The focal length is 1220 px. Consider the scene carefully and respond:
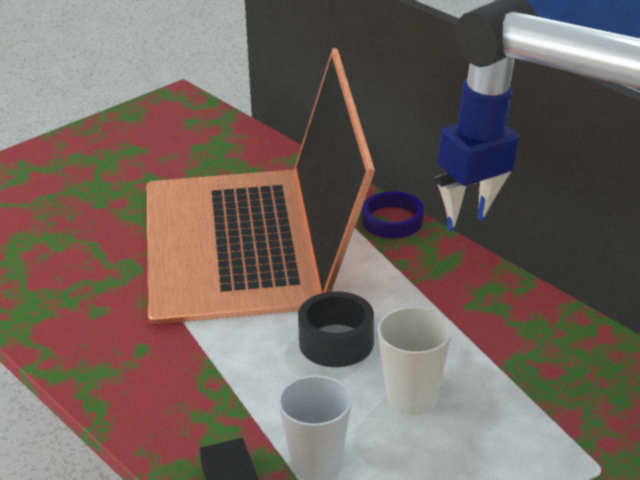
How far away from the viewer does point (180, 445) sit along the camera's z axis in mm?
1455

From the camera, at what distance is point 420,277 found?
1.72 m

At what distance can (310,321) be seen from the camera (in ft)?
5.26

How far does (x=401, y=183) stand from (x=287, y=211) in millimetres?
355

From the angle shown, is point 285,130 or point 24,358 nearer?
point 24,358

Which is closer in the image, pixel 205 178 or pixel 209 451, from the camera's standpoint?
pixel 209 451

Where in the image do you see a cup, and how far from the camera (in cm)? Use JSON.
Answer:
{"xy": [317, 440], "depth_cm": 134.9}

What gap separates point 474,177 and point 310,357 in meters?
0.32

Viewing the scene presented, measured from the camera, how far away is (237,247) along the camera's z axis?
5.793 ft

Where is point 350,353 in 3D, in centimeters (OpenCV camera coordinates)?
(3.9, 14.5, 155.3)

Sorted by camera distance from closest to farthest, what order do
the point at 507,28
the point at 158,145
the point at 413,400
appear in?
the point at 507,28 → the point at 413,400 → the point at 158,145

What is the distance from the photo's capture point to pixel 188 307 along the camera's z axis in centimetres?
165.3

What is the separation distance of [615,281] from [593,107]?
0.28m

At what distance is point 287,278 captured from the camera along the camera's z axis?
5.586 feet

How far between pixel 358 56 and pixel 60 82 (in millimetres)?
1759

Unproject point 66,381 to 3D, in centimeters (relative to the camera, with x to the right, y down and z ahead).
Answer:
(-32.4, 18.1, 155.5)

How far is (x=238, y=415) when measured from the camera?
1496 millimetres

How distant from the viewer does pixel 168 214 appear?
1.84 meters
